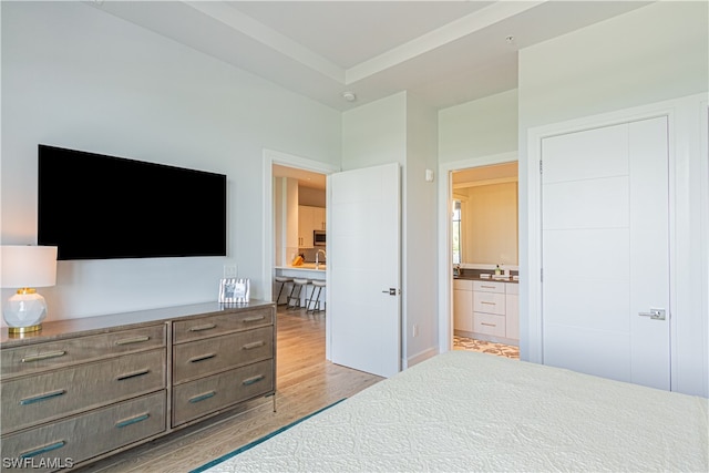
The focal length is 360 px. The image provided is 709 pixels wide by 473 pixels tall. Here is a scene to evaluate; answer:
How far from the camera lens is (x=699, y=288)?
2080 mm

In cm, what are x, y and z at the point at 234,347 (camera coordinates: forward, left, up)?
(256, 86, -80)

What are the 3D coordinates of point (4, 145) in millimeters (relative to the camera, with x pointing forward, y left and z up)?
(1977, 1937, 503)

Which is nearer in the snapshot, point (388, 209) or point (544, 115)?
point (544, 115)

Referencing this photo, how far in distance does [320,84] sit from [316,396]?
2883mm

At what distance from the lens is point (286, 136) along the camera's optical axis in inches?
139

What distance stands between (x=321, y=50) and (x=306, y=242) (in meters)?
5.92

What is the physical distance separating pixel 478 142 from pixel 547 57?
3.95ft

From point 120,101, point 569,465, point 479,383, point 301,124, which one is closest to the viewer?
point 569,465

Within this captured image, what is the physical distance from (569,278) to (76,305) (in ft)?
10.7

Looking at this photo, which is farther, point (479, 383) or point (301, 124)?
point (301, 124)

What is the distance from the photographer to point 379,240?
11.9 ft

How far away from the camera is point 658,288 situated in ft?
7.24

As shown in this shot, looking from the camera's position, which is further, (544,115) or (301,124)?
(301,124)

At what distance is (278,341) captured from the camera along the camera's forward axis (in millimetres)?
4762

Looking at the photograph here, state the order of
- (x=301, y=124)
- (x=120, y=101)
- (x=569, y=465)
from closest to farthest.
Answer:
(x=569, y=465), (x=120, y=101), (x=301, y=124)

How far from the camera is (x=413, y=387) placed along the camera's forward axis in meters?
1.59

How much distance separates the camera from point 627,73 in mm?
2348

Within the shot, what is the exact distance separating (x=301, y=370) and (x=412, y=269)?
1.57m

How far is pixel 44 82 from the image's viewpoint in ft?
6.97

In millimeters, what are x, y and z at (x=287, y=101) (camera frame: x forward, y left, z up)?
(3539, 665, 1341)

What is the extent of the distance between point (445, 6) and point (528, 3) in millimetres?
534

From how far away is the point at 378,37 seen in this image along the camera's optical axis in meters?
2.88
